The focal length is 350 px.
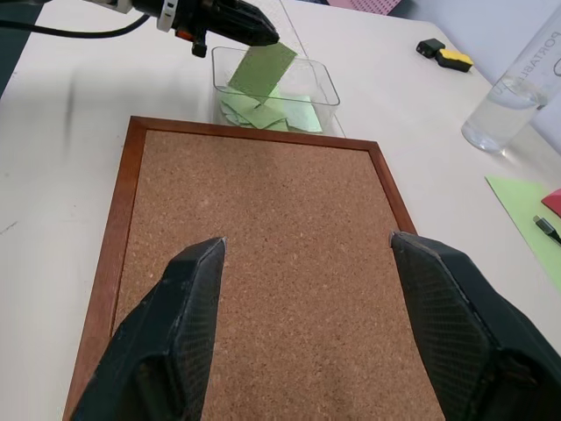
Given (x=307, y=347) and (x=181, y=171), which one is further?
(x=181, y=171)

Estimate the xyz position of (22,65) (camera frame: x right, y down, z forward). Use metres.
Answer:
(-0.280, -0.160, 0.375)

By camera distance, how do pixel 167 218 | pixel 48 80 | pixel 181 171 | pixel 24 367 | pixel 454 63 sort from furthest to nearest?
pixel 454 63 > pixel 48 80 > pixel 181 171 > pixel 167 218 > pixel 24 367

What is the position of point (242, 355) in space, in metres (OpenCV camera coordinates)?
(-0.024, 0.102, 0.242)

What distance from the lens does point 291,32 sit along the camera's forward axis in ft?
1.987

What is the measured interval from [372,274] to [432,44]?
23.16 inches

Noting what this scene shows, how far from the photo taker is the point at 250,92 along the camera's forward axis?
0.404 m

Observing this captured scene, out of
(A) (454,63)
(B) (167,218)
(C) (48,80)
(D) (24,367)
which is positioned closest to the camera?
(D) (24,367)

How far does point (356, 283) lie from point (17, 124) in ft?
1.138

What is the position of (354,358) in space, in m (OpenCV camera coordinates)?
(0.059, 0.112, 0.260)

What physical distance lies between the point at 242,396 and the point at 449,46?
835mm

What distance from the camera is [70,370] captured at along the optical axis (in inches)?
8.40

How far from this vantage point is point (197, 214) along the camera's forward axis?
307 millimetres

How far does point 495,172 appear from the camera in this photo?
0.489m

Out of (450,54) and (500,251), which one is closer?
(500,251)

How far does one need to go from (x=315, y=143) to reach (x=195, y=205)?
0.171m

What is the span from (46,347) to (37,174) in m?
0.154

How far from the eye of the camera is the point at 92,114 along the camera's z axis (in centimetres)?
35.4

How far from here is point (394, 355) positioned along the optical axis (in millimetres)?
269

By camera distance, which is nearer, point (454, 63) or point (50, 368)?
point (50, 368)

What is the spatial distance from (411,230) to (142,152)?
28.2 cm

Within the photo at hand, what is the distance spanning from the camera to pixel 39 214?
27.2cm

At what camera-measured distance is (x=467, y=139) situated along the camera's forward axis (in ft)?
1.722
